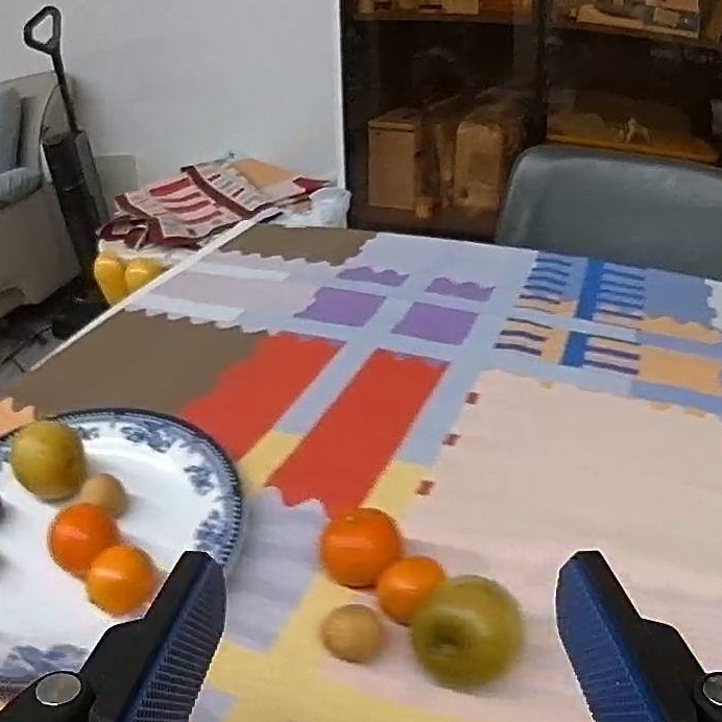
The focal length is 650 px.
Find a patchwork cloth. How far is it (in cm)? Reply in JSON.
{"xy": [591, 464], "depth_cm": 38.9}
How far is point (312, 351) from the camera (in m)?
0.510
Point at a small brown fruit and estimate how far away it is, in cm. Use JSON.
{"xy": [105, 496], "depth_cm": 33.6}
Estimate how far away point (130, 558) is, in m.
0.286
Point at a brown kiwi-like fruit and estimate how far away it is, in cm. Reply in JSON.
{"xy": [353, 633], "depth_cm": 26.5}
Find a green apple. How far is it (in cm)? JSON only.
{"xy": [467, 631], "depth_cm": 24.3}
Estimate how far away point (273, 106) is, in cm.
166.9
